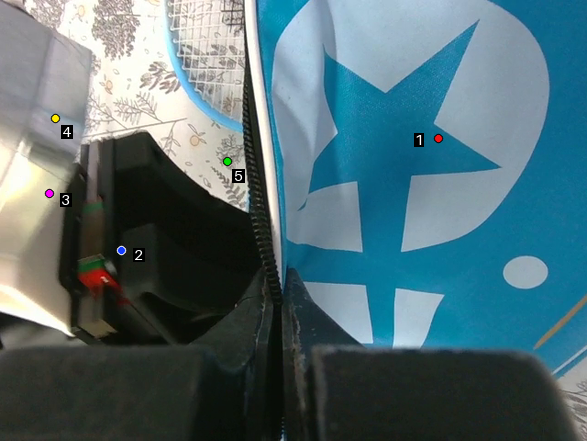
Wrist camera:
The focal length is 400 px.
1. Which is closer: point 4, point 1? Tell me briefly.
The closer one is point 4.
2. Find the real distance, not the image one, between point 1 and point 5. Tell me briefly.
Somewhere around 15.4 cm.
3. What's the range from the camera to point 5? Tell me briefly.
Approximately 29.3 cm.
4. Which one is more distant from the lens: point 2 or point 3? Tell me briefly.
Probably point 2.
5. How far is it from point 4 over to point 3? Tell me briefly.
Straight line: 1.8 cm.
